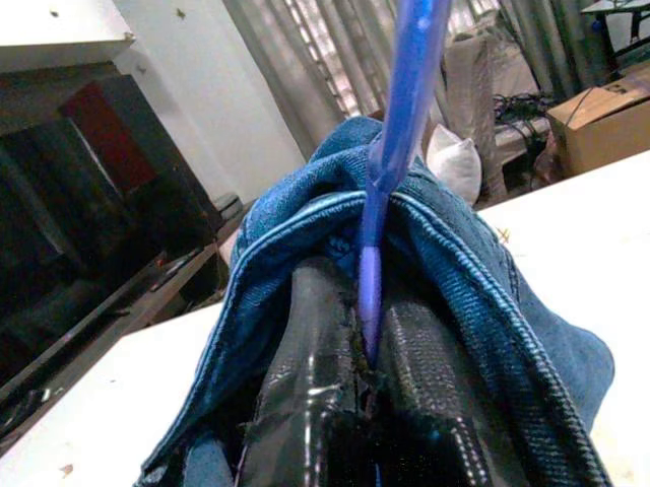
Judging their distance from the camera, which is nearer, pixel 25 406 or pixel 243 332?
pixel 243 332

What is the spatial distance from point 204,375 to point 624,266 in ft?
1.336

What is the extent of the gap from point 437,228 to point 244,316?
0.163 feet

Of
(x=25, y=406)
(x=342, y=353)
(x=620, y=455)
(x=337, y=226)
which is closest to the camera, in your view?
(x=342, y=353)

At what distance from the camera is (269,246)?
0.309 ft

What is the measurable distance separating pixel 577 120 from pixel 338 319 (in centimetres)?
129.2

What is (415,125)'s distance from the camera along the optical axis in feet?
0.219

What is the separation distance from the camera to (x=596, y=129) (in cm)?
105.6

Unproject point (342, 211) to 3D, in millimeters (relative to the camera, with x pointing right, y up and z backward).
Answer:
(4, 6, -87)

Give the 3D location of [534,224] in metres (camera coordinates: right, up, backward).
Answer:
(0.260, 0.019, -0.509)

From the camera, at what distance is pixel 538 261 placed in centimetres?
44.3

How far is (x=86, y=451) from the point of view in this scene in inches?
22.01

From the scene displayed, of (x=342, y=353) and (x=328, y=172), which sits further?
(x=328, y=172)

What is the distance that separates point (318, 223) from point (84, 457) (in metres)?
0.633

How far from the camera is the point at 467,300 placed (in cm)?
6.9

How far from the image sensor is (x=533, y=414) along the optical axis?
2.42 inches

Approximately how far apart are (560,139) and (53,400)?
1592 millimetres

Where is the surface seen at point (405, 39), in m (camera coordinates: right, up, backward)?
(0.012, 0.030, -0.061)

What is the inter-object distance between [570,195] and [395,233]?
1.788ft

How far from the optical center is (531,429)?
6.1cm

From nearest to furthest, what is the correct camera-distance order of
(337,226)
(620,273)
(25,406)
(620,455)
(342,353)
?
(342,353) → (337,226) → (620,455) → (620,273) → (25,406)

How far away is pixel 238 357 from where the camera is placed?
101 mm

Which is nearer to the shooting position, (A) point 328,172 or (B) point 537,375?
(B) point 537,375
